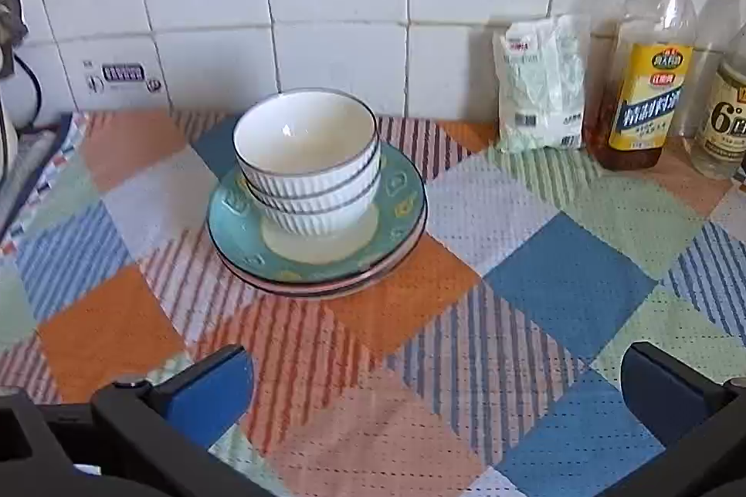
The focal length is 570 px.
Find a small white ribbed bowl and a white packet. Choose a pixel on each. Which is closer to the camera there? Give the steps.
Small white ribbed bowl: pixel (300, 143), depth ≈ 47.9 cm
White packet: pixel (540, 55), depth ≈ 56.5 cm
Compare the depths: 47.9 < 56.5
Closer: small white ribbed bowl
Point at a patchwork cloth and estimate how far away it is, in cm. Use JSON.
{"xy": [467, 380], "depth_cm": 42.8}
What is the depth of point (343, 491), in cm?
36.1
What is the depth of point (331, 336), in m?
0.451
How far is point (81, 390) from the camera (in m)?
0.392
